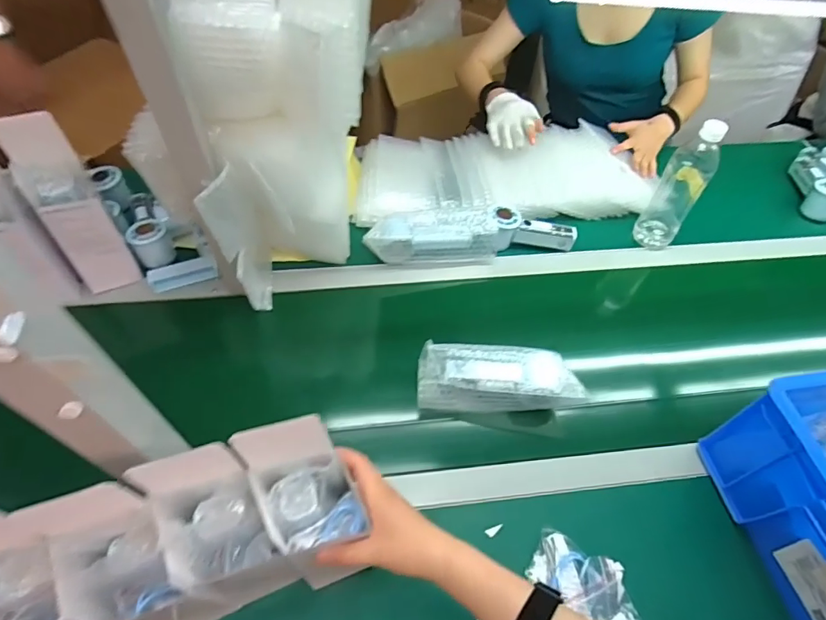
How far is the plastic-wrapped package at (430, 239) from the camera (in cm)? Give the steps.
Edge pixels: (362, 240), (498, 233)
True size ≈ 22.5 cm
Size in pixels = √((498 − 362)² + (240 − 233)²) = 136 px
Focal length ≈ 470 px
Distance from the camera = focal length × true size ÷ size in pixels = 470 × 22.5 ÷ 136 = 77.8 cm
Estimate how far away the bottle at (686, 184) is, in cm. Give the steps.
Edge pixels: (721, 120), (642, 246)
True size ≈ 24.2 cm
Size in pixels = √((721 − 642)² + (246 − 120)²) = 149 px
Distance from the camera = focal length × true size ÷ size in pixels = 470 × 24.2 ÷ 149 = 76.3 cm
